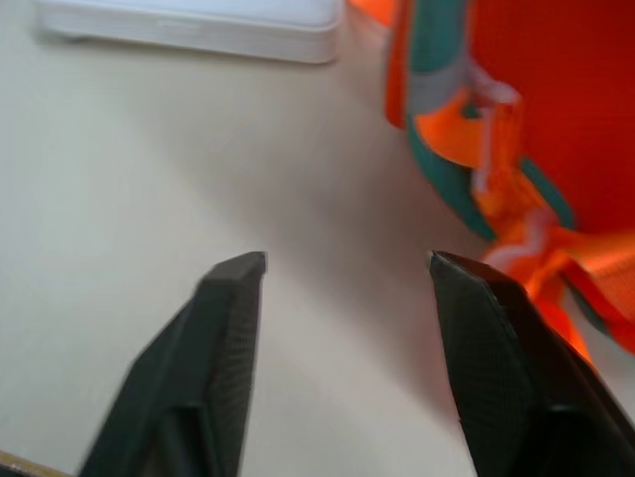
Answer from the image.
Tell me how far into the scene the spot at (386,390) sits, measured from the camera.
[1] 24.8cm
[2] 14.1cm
2
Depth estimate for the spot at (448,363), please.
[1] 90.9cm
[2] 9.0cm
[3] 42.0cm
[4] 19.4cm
2
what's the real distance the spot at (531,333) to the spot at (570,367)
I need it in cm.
0.7cm
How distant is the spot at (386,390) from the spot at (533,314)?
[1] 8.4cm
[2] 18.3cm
1
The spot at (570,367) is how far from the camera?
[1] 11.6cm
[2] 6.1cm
2
